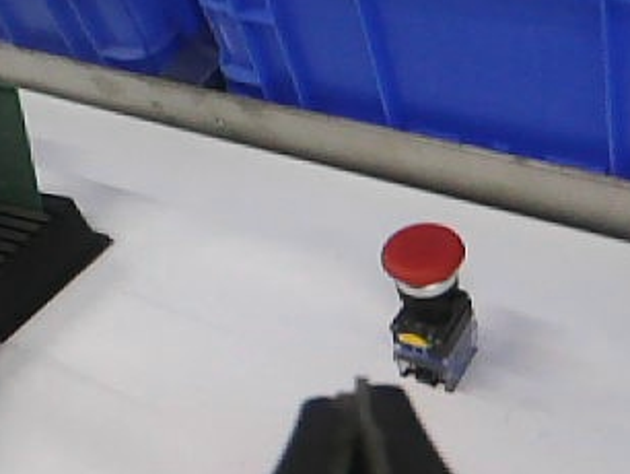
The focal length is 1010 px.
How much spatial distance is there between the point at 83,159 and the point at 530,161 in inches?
12.38

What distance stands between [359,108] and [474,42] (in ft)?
0.369

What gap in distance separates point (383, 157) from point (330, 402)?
516 mm

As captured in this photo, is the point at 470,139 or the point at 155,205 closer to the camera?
the point at 470,139

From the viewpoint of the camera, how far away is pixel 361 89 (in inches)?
23.69

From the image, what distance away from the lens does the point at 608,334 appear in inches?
19.77

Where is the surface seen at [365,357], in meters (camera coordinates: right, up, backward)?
(0.026, -0.061, -0.520)

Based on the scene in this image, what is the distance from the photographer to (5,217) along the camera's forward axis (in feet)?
1.989

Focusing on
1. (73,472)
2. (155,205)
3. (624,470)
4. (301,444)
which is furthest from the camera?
(155,205)

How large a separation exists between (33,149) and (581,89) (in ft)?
1.302

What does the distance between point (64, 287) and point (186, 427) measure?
0.473ft

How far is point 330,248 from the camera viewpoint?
0.587 meters

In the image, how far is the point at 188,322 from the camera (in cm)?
56.3

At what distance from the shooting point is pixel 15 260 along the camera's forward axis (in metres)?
0.579

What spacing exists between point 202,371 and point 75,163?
232mm

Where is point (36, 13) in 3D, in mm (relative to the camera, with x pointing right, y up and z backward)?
(-200, 160, -727)

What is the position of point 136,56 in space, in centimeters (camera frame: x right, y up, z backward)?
(-12.5, 12.6, -70.9)

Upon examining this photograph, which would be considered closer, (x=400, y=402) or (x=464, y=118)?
(x=400, y=402)

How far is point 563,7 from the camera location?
47.5 centimetres

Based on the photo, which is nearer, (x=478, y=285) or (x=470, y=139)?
(x=478, y=285)

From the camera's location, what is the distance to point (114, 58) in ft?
2.360

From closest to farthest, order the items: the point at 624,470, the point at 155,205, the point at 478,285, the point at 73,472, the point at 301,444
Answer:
the point at 301,444 → the point at 624,470 → the point at 73,472 → the point at 478,285 → the point at 155,205

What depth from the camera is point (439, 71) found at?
55.5cm
